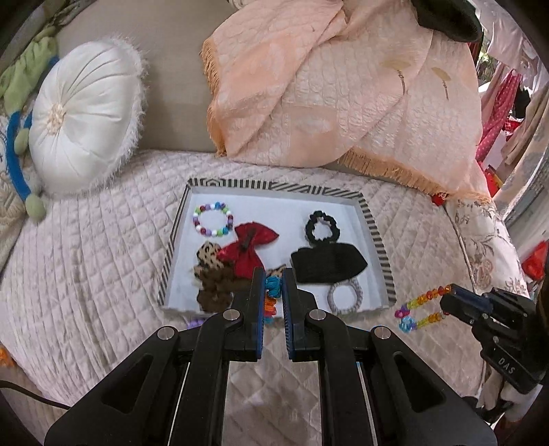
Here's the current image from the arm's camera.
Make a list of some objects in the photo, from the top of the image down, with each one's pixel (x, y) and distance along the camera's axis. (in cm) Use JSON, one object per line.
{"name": "white tray", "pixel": [286, 209], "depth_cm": 38.1}
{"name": "black scrunchie", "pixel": [314, 218], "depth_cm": 36.2}
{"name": "red hair bow", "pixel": [241, 253], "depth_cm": 27.6}
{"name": "black hat", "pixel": [333, 263], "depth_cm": 29.6}
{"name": "brown scrunchie", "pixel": [216, 296], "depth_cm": 23.9}

